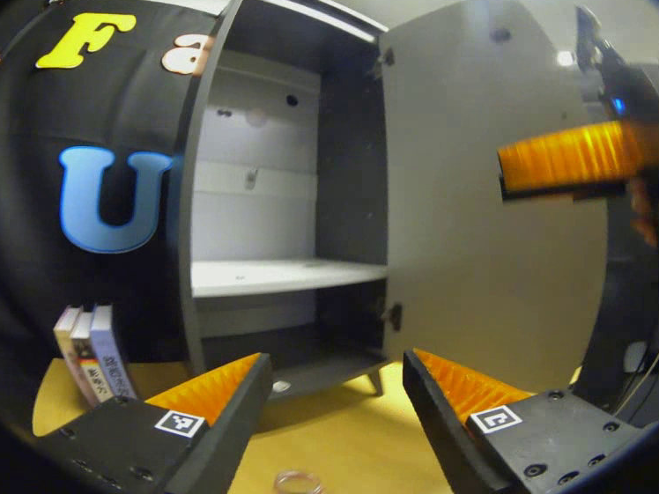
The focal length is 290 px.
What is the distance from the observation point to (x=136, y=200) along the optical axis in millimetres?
579

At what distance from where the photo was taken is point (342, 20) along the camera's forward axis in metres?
0.417

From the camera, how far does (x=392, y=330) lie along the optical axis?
0.506m

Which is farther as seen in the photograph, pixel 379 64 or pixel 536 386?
pixel 379 64

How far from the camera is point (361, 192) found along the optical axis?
1.872 feet

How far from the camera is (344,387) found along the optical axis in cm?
59.2

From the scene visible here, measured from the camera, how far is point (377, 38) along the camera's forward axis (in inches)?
18.46

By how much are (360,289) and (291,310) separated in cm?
19.8

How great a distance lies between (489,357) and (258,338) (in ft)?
1.536

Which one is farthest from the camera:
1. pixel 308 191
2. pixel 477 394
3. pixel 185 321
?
pixel 308 191

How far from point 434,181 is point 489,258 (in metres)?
0.165

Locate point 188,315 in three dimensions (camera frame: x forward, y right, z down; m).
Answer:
(0.282, -0.159, 0.091)

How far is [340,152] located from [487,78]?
38.2 centimetres

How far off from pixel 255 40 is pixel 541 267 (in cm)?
77.6

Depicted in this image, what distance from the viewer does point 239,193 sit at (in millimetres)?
585

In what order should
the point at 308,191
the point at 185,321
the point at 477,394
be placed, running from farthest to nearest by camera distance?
the point at 308,191
the point at 185,321
the point at 477,394

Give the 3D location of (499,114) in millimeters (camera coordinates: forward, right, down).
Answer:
(310, 249, -211)

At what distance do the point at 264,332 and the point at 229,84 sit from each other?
68.9 centimetres

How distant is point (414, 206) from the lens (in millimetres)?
460

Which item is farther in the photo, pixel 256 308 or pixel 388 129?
pixel 256 308

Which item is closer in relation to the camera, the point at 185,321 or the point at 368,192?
the point at 185,321

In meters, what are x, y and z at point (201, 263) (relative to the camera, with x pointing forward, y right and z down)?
(0.517, -0.253, 0.042)

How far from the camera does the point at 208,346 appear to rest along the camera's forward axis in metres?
0.524
